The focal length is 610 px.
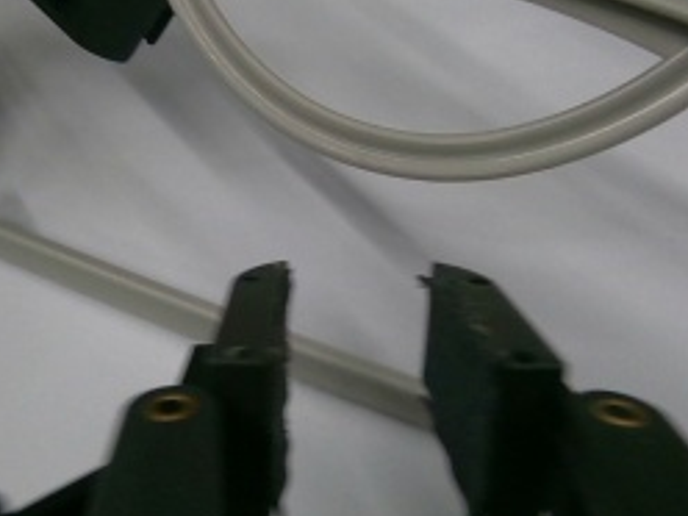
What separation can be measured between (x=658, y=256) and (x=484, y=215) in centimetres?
4.9

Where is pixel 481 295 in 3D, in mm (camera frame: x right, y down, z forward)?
(20, 5, 90)

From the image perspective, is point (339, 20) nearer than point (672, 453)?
No

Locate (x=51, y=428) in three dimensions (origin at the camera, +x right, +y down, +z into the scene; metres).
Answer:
(-0.076, 0.044, 0.150)

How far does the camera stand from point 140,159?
20.1 centimetres

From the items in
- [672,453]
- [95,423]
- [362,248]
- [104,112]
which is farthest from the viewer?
[104,112]

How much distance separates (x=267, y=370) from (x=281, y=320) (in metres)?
0.013

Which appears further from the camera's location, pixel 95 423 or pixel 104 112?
pixel 104 112

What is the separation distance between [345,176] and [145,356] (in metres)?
0.083

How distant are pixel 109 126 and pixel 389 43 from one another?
0.108 meters

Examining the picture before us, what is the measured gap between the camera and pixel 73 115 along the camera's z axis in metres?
0.213

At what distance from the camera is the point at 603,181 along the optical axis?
193mm

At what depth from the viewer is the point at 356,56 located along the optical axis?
0.745 feet

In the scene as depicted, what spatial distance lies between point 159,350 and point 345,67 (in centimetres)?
12.4

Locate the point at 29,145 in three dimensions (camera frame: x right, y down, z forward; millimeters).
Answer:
(-111, -40, 205)

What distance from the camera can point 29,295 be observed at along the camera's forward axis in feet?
0.564

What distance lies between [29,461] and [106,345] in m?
0.035

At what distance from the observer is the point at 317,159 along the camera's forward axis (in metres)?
0.199

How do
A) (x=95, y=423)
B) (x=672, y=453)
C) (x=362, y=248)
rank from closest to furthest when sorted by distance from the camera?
(x=672, y=453) → (x=95, y=423) → (x=362, y=248)

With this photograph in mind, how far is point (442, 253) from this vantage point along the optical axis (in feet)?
0.585

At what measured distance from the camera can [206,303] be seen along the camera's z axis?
0.168 metres

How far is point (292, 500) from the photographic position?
0.140 m

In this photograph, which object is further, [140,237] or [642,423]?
[140,237]
